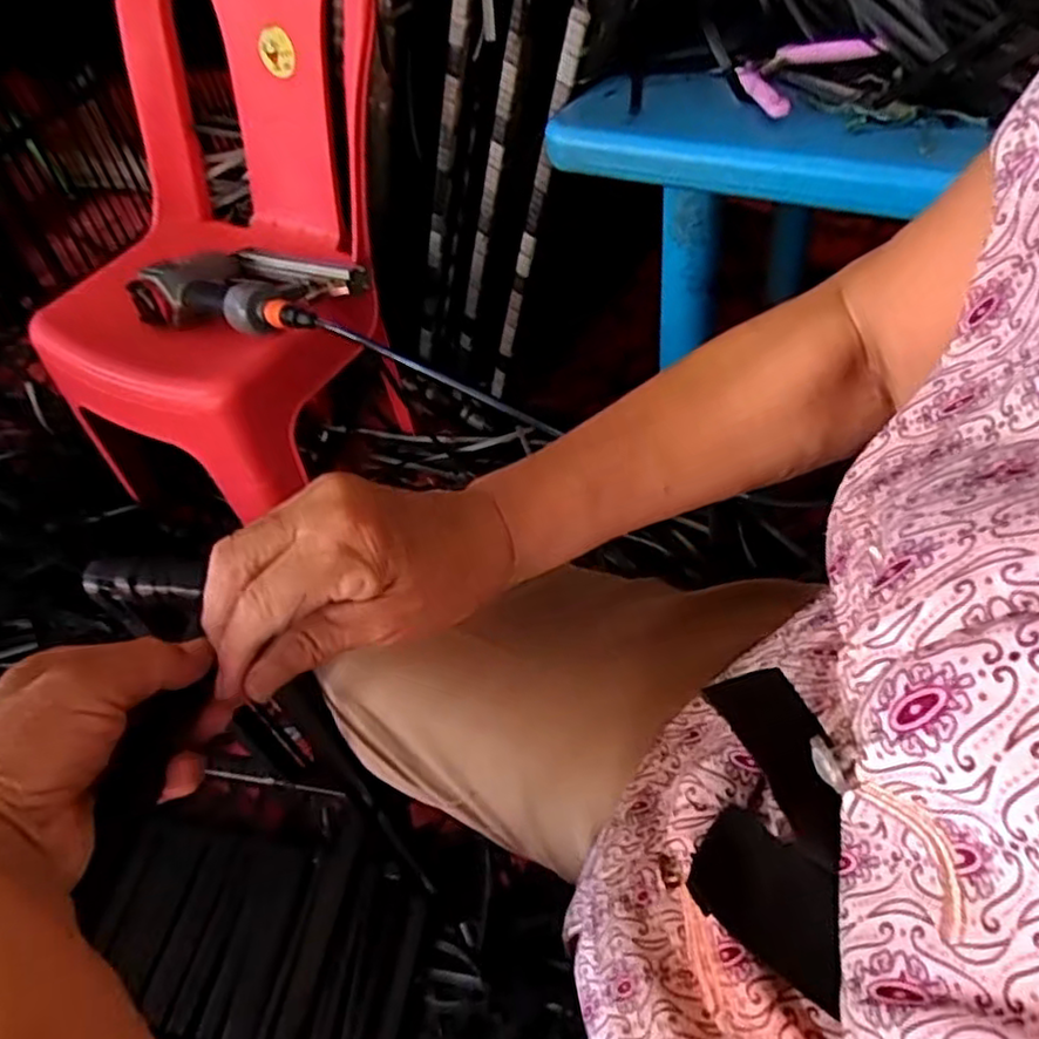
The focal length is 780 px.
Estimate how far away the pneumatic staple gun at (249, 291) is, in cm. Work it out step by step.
Edge pixels: (138, 273), (362, 293)
Real size ≈ 24.3 cm
Size in the image = √((362 − 138)² + (293 − 273)²) = 225 px
Distance = focal length × real size / size in the image = 780 × 24.3 / 225 = 84.2 cm
